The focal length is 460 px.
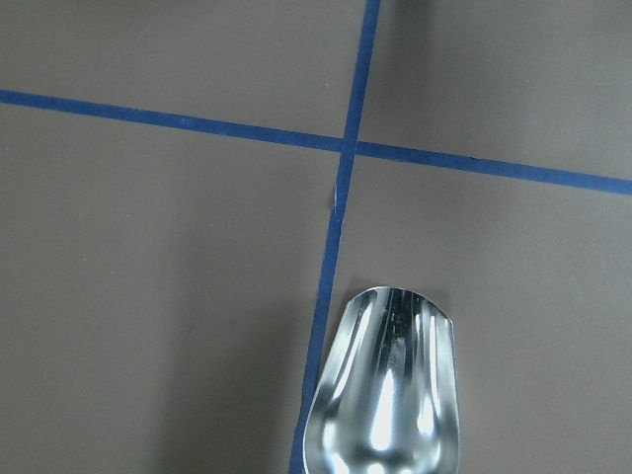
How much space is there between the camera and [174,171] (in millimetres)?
335

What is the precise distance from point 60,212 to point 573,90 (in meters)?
0.380

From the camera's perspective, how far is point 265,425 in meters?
0.331

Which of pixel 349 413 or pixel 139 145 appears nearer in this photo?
pixel 349 413

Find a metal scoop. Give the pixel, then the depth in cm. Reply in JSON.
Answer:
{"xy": [387, 394], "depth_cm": 30.2}

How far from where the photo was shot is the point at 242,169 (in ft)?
1.089

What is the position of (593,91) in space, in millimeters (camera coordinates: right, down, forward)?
(192, -100, 315)

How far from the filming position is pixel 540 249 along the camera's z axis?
31.8 centimetres

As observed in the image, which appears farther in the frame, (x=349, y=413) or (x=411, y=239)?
(x=411, y=239)

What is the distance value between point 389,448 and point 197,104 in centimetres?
27.3

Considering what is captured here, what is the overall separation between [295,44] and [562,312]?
0.267 meters

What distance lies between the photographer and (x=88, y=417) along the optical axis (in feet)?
1.114

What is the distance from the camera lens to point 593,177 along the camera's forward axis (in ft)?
1.034

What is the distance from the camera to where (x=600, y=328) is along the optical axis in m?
0.315

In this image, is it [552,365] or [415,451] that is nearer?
[415,451]

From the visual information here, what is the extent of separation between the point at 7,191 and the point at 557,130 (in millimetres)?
404

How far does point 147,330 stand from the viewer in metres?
0.337

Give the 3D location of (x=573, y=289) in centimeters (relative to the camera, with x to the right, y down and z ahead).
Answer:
(17.7, 3.8, 31.6)
